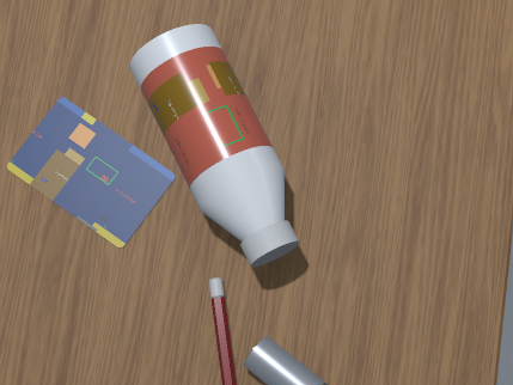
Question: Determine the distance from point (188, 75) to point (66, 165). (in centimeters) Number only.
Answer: 10

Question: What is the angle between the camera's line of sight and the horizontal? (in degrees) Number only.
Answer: 76

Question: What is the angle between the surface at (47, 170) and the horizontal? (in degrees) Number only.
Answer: 0

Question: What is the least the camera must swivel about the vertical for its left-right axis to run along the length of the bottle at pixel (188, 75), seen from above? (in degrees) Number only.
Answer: 64

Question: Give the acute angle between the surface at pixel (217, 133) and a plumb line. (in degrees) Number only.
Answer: 88

